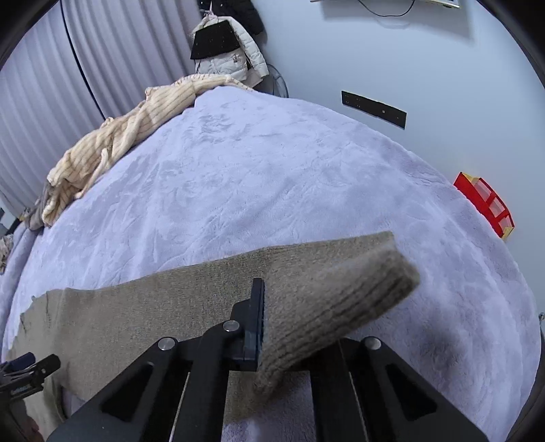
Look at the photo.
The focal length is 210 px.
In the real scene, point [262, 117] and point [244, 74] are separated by 134.2 centimeters, point to point.
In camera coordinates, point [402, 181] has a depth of 14.7 centimeters.
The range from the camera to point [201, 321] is 12.4 centimeters.
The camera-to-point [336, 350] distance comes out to 6.5 centimeters.
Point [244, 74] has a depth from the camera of 118.4 centimeters.
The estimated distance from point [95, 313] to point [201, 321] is 14.6 centimeters.
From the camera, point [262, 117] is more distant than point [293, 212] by 11.2 centimeters.
